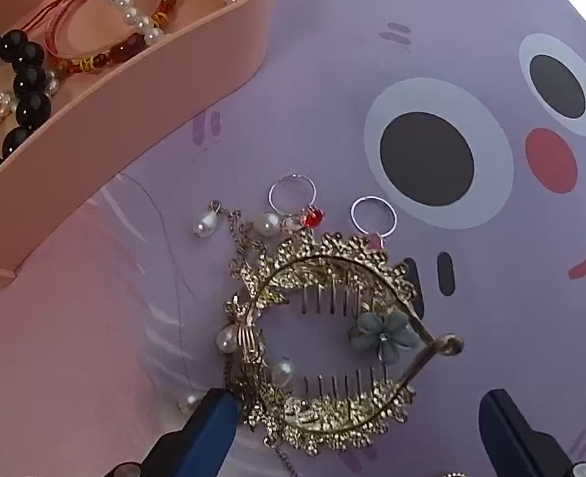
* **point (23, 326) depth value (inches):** 4.8
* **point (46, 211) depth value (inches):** 4.6
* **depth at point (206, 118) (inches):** 5.7
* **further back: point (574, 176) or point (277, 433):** point (574, 176)
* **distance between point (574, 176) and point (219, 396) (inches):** 7.2
